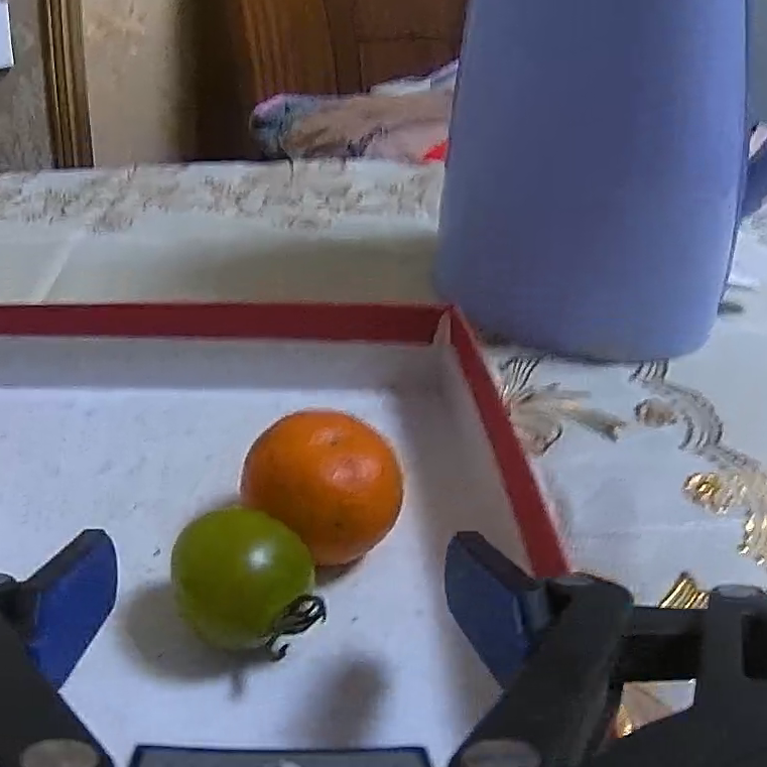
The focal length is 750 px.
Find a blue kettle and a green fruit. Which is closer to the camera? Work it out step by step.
Blue kettle: pixel (601, 187), depth: about 28.6 cm
Green fruit: pixel (242, 574), depth: about 16.7 cm
Depths: 16.7 < 28.6
Closer: green fruit
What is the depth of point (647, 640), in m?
0.09
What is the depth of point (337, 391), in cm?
28.0
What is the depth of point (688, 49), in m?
0.26
